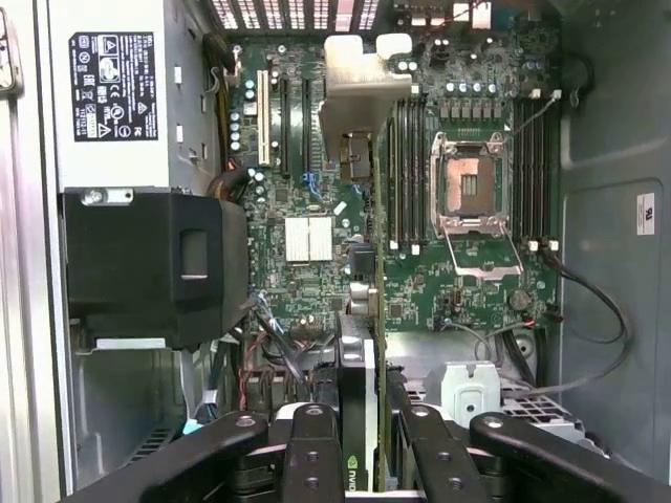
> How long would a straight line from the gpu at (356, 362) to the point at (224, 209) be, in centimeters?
19.7
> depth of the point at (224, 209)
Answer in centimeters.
29.3
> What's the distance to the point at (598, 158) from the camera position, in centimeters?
35.6
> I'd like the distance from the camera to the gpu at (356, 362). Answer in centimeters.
12.9
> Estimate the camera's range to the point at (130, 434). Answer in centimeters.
33.9
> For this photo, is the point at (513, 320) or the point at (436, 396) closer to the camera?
point at (436, 396)
